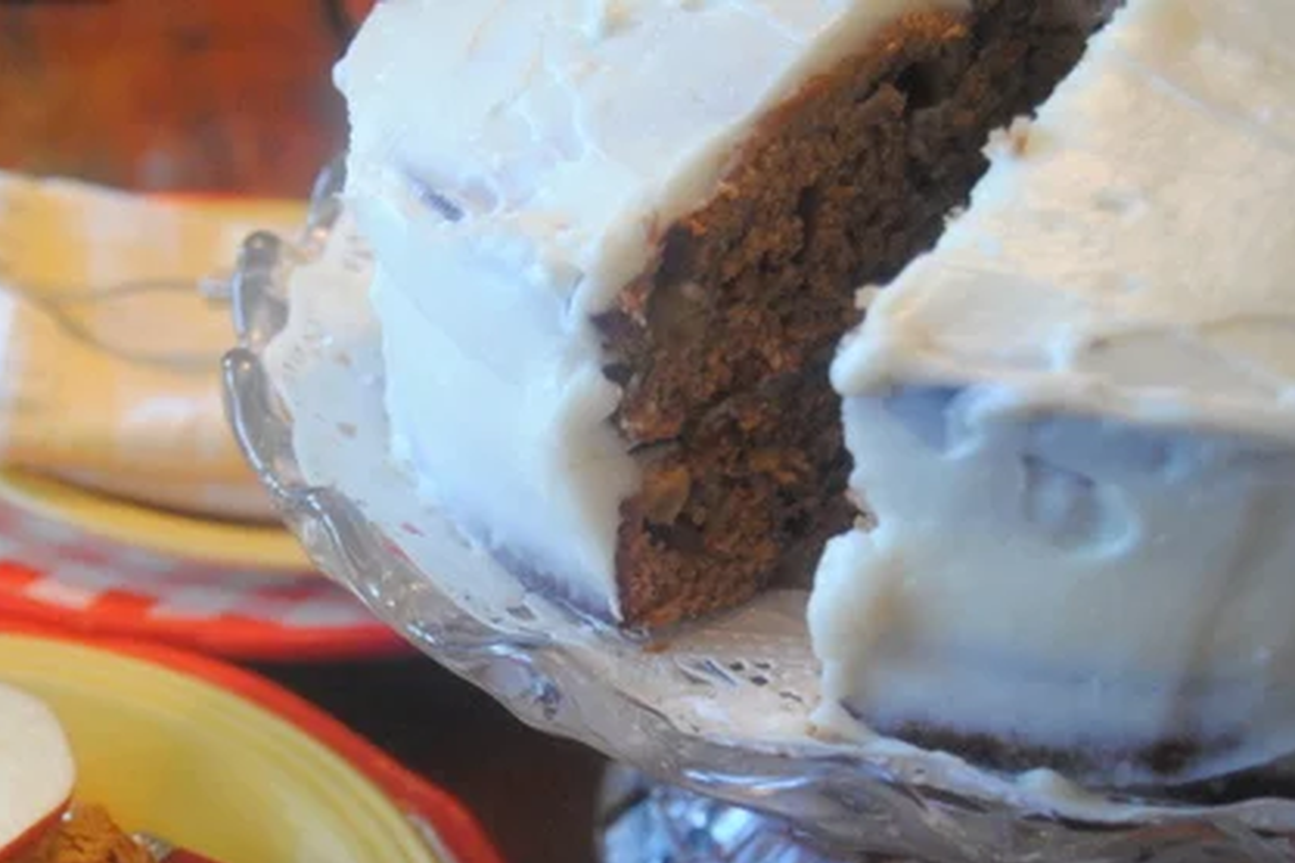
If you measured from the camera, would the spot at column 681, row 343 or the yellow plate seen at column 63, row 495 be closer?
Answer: the spot at column 681, row 343
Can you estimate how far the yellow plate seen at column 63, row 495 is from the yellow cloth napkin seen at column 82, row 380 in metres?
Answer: 0.038 m
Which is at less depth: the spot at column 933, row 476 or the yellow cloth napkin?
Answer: the spot at column 933, row 476
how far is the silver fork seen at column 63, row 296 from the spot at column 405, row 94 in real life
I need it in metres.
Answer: 0.188 m
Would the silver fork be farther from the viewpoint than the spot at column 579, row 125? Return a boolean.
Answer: true
